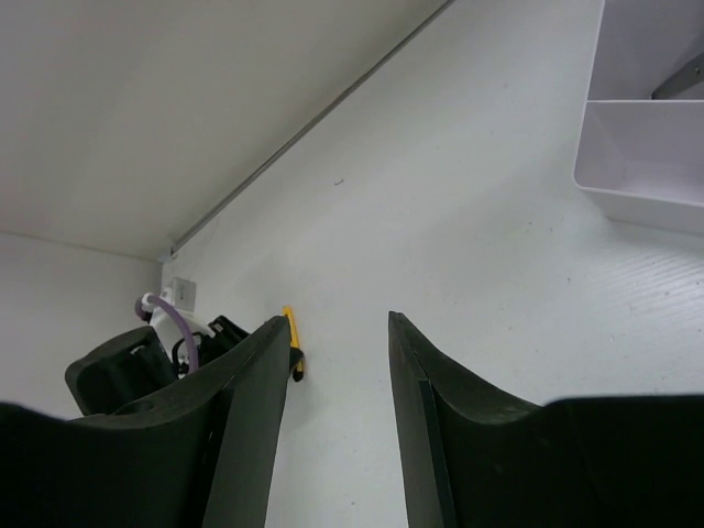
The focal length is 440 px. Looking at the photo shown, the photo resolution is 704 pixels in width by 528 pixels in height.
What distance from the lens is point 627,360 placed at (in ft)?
0.97

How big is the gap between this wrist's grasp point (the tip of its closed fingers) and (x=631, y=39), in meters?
0.24

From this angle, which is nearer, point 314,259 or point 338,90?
point 314,259

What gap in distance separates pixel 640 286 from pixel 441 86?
291mm

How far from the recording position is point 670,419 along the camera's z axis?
0.03 meters

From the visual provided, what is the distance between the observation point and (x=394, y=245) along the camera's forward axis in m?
0.47

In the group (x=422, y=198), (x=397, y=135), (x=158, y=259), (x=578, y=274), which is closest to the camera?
(x=578, y=274)

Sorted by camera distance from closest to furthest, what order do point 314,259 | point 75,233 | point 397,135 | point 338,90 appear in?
point 397,135
point 314,259
point 338,90
point 75,233

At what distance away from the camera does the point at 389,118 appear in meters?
0.52

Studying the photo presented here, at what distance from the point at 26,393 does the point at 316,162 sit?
59.5 centimetres

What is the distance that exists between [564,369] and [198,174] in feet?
2.03

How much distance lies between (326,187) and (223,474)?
51.9 centimetres

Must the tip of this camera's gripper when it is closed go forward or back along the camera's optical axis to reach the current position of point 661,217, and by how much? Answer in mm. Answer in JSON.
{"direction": "forward", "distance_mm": 118}

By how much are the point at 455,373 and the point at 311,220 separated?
1.646 ft

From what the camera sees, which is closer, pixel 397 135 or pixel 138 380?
pixel 138 380

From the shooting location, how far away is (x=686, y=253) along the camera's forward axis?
0.28 m

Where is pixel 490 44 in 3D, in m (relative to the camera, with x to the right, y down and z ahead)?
(0.138, -0.226, 0.437)

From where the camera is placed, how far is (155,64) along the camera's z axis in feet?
1.72

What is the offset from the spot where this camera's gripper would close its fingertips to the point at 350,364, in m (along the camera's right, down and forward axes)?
(0.001, 0.087, 0.325)

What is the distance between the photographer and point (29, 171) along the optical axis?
645 mm

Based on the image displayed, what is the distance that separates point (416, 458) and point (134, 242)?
0.91 m

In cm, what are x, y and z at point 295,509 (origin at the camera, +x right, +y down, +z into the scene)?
(-6.6, 27.1, 48.2)

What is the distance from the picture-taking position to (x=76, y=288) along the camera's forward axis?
81.6 centimetres

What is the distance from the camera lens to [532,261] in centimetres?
35.7

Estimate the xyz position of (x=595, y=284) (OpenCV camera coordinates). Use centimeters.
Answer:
(17.9, 1.3, 32.0)

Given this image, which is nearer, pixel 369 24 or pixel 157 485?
pixel 157 485

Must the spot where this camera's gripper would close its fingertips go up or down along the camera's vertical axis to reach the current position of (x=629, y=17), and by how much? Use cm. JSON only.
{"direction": "up", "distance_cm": 15.9}
